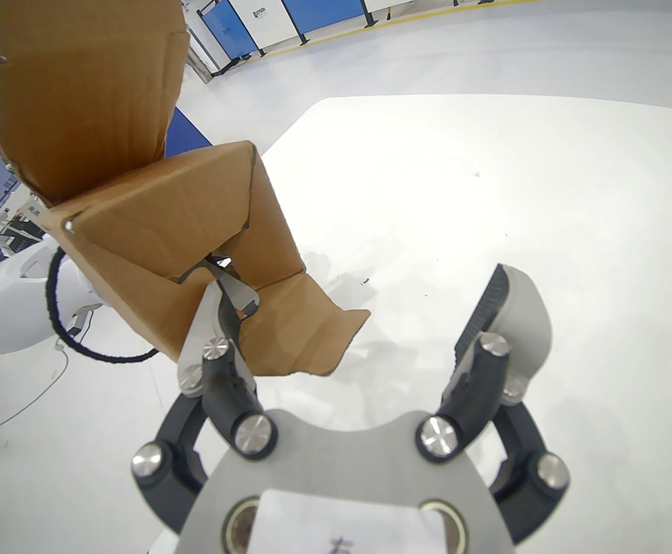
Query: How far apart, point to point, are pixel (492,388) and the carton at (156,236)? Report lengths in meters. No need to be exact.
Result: Looks like 0.12 meters.
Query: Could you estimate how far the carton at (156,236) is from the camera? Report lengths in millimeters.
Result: Around 95 millimeters.
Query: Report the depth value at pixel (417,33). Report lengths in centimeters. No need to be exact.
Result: Its depth is about 236 centimeters.
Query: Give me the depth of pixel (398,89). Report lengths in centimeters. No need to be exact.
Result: 192 centimeters from the camera.
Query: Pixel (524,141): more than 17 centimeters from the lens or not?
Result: Yes.
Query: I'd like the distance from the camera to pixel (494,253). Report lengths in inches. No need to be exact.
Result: It's about 11 inches away.
